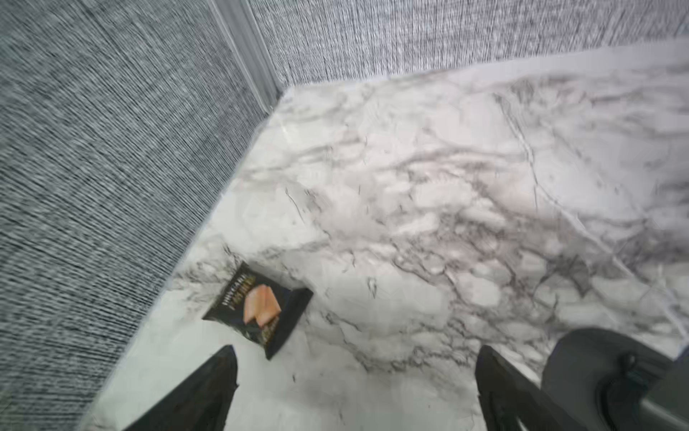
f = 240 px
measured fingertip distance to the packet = 11 cm
